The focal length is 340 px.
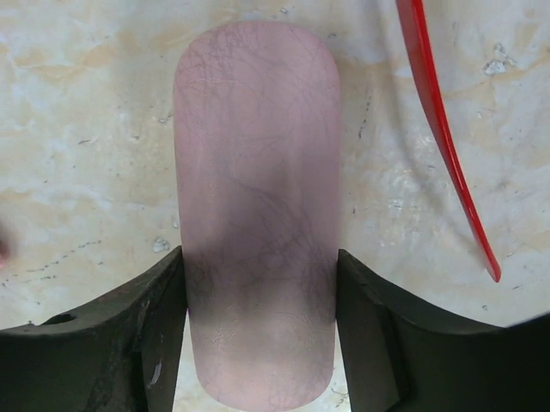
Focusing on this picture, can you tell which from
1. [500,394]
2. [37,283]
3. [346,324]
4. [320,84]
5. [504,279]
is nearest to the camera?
[500,394]

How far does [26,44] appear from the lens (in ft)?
0.495

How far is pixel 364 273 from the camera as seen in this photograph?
10.9 cm

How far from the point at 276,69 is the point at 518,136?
0.361 ft

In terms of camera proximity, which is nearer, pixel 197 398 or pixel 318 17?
pixel 318 17

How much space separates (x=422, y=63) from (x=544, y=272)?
0.119m

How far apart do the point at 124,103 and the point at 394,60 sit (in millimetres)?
121

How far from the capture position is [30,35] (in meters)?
0.150

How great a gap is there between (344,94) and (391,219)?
60mm

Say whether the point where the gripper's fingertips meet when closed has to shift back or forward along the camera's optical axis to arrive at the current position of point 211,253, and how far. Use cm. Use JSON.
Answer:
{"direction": "back", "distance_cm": 2.8}

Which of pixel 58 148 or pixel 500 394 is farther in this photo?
pixel 58 148

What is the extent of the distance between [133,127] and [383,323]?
0.138m

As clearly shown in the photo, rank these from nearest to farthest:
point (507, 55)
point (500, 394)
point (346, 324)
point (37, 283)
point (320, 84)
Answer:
point (500, 394), point (346, 324), point (320, 84), point (507, 55), point (37, 283)

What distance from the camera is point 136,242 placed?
172 mm

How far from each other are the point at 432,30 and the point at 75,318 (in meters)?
0.157

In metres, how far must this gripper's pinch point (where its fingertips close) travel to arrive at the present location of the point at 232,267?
0.031

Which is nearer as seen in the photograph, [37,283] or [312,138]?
[312,138]

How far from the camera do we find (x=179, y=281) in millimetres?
102

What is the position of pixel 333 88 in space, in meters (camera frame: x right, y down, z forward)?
(0.021, -0.042, 0.117)

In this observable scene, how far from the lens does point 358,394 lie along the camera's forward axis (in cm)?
7.8

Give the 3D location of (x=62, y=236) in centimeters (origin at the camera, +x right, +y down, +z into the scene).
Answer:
(-11.1, 1.4, 17.5)

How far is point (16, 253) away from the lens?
180mm

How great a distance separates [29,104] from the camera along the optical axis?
0.158 metres

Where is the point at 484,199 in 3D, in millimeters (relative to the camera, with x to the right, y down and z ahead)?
(94, -4, 150)

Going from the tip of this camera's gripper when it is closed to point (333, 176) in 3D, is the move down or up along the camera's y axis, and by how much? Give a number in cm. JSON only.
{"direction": "up", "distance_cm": 3.2}

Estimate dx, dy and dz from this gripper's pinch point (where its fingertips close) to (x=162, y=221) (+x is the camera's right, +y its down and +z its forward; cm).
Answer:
(-5.2, -1.4, 1.8)

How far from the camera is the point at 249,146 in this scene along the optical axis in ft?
0.366
